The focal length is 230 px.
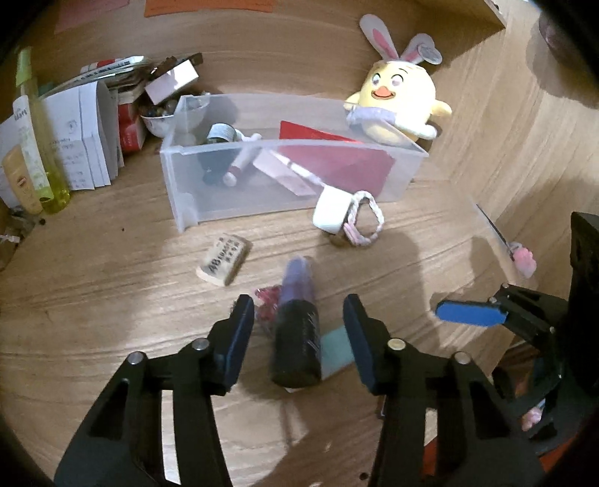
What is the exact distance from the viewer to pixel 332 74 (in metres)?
0.364

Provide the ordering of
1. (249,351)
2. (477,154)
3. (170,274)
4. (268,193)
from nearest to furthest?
1. (249,351)
2. (170,274)
3. (268,193)
4. (477,154)

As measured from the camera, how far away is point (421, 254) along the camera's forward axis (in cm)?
21.5

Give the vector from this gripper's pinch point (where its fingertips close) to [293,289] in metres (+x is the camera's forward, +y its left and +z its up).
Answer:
(0.005, 0.004, 0.007)

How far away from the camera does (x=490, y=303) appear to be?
0.411 ft

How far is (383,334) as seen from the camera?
8.2 centimetres

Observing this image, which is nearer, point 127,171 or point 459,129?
point 127,171

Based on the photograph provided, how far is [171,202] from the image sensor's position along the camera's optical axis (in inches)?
6.21

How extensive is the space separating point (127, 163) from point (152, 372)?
0.987 feet

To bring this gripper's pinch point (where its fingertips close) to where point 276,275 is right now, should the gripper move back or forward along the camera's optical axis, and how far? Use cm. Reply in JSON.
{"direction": "forward", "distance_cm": 4.2}

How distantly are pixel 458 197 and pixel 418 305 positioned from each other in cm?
27.2

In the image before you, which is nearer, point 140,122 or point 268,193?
point 268,193

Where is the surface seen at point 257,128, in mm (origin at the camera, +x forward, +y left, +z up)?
(289, 58, 159)

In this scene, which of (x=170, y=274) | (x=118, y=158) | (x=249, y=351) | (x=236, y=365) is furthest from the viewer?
(x=118, y=158)

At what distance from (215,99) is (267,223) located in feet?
0.590

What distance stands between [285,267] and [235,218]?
6.8 centimetres

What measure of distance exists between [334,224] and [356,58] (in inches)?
15.79

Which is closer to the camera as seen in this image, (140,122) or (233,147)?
(233,147)

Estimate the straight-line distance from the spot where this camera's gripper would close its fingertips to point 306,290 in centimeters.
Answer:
0.9

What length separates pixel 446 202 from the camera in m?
0.305

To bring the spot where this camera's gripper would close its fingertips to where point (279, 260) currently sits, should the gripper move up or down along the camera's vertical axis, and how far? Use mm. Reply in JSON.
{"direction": "up", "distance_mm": 21}

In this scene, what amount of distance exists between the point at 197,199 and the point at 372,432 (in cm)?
21.0

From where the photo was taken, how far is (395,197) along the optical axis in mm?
262

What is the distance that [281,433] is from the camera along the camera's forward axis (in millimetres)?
99

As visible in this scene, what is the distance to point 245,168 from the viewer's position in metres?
0.163

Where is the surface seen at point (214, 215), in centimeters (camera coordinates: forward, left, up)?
(19.0, 7.4, 2.4)

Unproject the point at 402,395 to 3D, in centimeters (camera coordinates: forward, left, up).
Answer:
(5.0, -2.9, -4.3)
